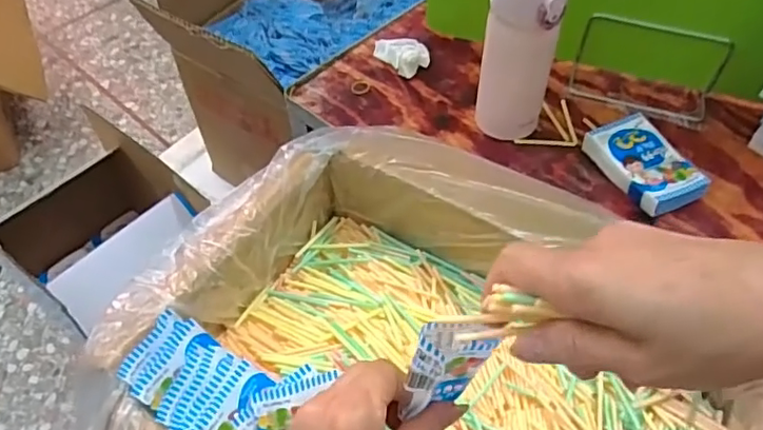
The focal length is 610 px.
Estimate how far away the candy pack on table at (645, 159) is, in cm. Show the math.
Edge pixels: (603, 125), (687, 204)
True size ≈ 11.7 cm
Apparent size = √((687 - 603)² + (204 - 125)²) = 115 px
Depth = focal length · true size / apparent size = 610 · 11.7 / 115 = 62.1 cm
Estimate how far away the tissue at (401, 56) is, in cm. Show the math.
Edge pixels: (373, 55), (430, 55)
True size ≈ 6.8 cm
Apparent size = 430 - 373 = 57 px
Depth = focal length · true size / apparent size = 610 · 6.8 / 57 = 72.8 cm
